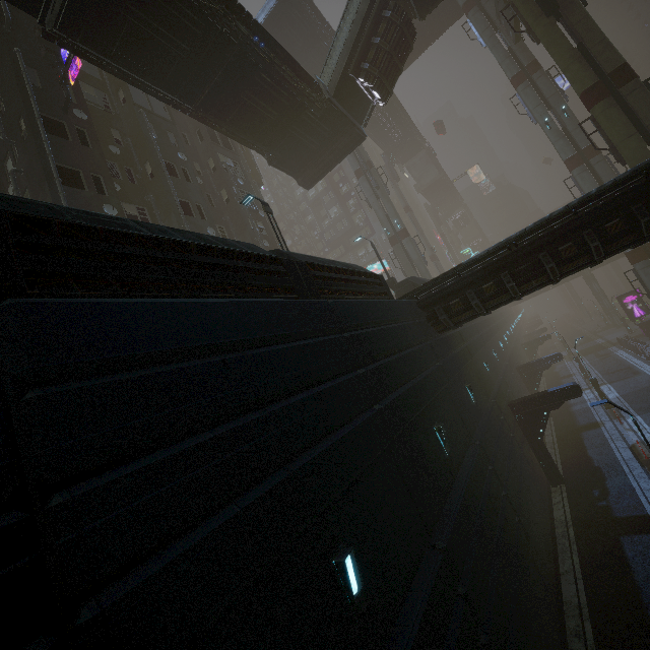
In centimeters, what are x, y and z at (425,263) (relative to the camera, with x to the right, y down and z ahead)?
(1049, -645, 3409)

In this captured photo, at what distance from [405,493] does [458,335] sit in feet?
38.9

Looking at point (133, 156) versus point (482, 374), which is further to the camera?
point (133, 156)

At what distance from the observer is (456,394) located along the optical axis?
13.1 metres

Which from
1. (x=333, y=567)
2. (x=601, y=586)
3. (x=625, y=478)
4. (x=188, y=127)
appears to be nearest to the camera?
(x=333, y=567)

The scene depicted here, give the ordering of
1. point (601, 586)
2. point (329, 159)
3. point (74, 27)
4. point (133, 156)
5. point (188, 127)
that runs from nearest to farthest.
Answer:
point (601, 586) → point (74, 27) → point (133, 156) → point (329, 159) → point (188, 127)

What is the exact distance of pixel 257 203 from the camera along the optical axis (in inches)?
1074

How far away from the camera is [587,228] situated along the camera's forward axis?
428 inches

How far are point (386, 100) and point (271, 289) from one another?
815 inches

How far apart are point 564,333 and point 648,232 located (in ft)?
252

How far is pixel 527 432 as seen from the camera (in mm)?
18531

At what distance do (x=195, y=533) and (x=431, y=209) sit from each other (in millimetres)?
79411

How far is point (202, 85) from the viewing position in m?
16.4

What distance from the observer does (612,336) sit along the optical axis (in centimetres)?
4859

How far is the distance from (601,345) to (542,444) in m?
38.7

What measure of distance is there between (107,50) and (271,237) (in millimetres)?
14579

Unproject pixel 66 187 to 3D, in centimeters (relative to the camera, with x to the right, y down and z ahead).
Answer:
(-1181, -629, 1485)

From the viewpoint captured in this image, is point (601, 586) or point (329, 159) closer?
point (601, 586)

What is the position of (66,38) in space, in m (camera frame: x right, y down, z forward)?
(-10.03, -11.14, 12.62)

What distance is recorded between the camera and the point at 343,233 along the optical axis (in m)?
58.7

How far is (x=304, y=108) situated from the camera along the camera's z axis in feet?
66.1

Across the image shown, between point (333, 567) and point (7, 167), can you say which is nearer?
point (333, 567)

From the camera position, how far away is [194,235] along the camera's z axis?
21.9ft
